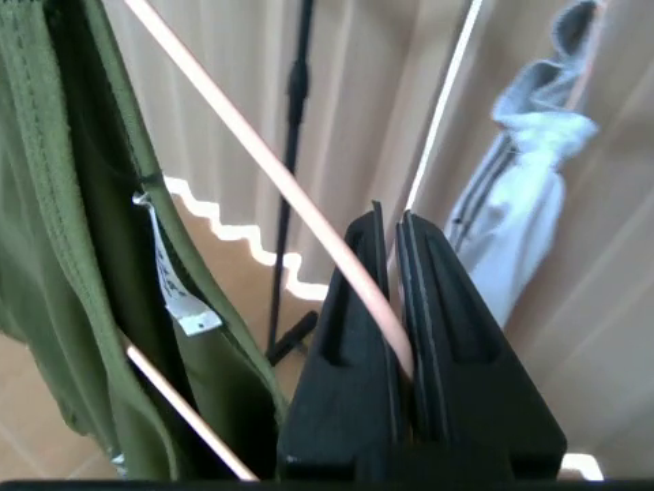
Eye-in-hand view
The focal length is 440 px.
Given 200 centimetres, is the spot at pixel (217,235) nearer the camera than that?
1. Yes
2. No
1. Yes
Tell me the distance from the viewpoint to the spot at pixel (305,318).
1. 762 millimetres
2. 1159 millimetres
2. 1159 millimetres
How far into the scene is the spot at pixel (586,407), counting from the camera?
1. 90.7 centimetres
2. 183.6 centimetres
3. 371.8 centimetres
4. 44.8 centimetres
1. 90.7 centimetres
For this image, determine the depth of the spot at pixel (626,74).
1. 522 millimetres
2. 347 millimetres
1. 522 millimetres
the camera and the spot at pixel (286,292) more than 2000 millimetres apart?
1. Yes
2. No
2. No
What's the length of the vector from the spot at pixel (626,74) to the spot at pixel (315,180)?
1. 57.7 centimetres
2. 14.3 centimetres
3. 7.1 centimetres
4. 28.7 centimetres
1. 57.7 centimetres
